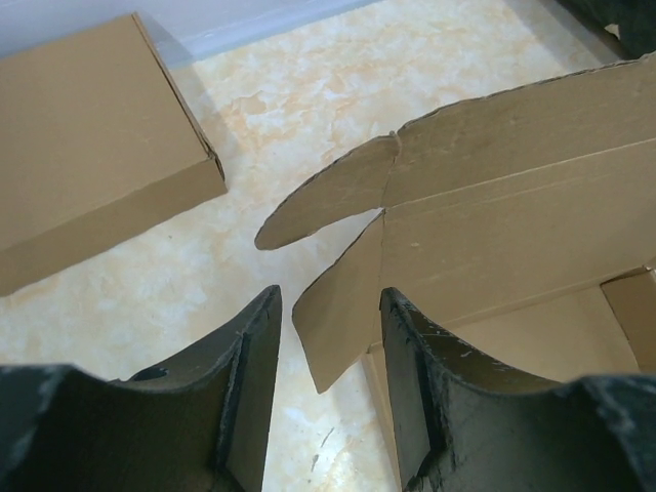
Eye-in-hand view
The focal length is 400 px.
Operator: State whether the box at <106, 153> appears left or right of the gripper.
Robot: left
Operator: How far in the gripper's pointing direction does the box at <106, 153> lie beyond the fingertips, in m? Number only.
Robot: 0.204
